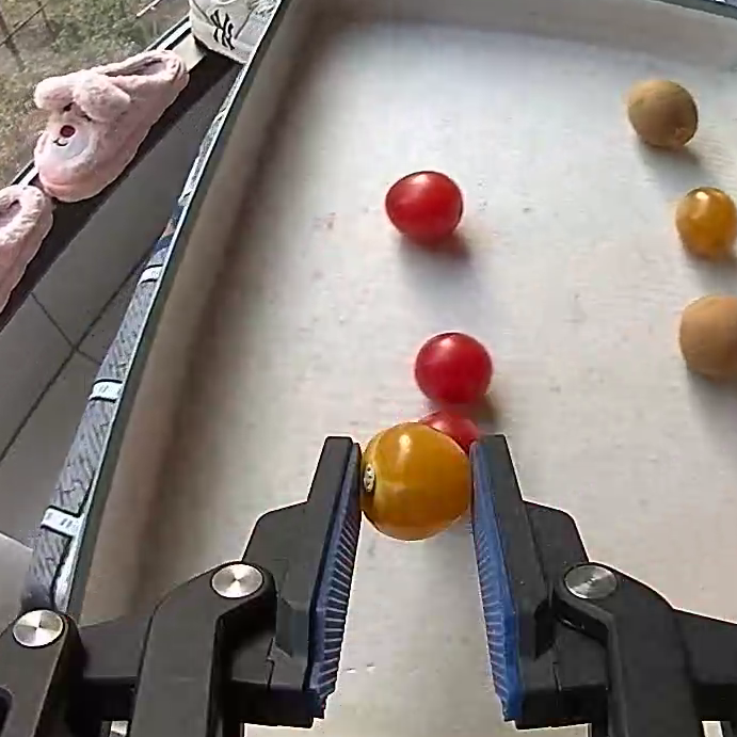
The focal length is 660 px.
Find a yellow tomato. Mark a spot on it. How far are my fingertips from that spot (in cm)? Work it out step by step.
Where the fingertips would meet: at (415, 458), depth ≈ 13.1 cm
Yellow tomato: at (416, 481), depth ≈ 10.9 cm
Ahead = object depth − fingertip depth = 10.9 − 13.1 = -2.2 cm
Right of the fingertips ≈ 0.0 cm
Down from the fingertips ≈ -0.2 cm
Distance = √(ahead² + right² + down²) = √((-2.2)² + 0.0² + (-0.2)²) = 2.2 cm
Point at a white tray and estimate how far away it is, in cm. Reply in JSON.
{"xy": [517, 6], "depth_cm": 27.1}
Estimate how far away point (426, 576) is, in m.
0.150
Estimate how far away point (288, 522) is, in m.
0.096
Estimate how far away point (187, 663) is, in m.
0.061
